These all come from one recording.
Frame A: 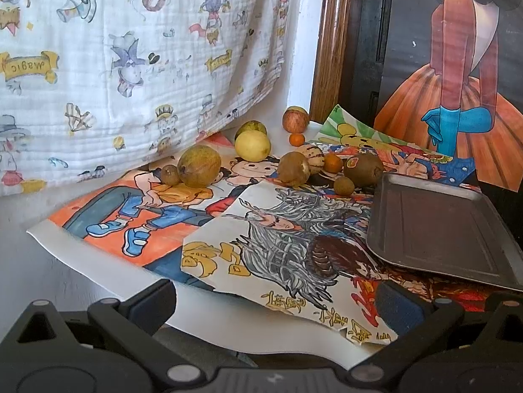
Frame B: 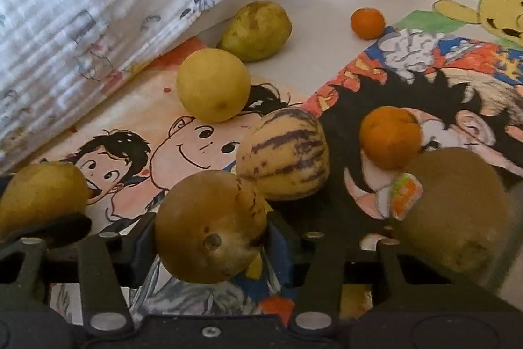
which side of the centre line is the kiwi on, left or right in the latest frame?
Right

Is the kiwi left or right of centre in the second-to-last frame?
Right

